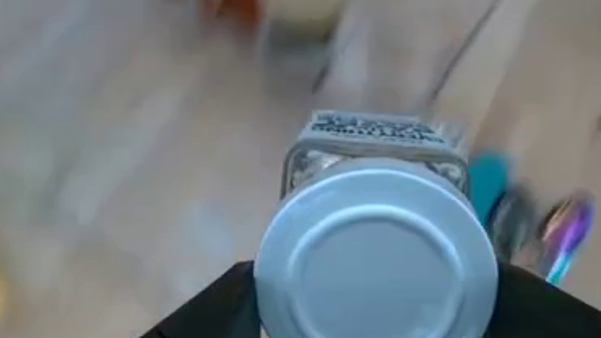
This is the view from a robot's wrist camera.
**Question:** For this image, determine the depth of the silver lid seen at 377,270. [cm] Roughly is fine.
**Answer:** Roughly 10cm.

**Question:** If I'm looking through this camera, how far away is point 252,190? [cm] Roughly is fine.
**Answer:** Roughly 42cm.

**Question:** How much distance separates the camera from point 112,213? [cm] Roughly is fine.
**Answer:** Roughly 40cm.

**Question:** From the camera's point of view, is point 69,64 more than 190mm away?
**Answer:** Yes.

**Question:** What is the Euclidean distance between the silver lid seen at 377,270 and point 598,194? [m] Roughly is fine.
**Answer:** Roughly 0.43m.

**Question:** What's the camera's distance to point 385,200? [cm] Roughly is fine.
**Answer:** Roughly 10cm.

